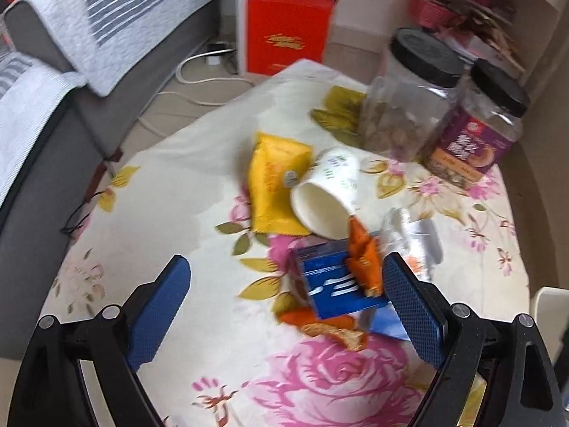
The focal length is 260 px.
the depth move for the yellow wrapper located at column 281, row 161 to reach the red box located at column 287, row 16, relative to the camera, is farther
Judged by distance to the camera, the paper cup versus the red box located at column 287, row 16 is closer.
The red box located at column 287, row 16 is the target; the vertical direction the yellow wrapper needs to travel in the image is up.
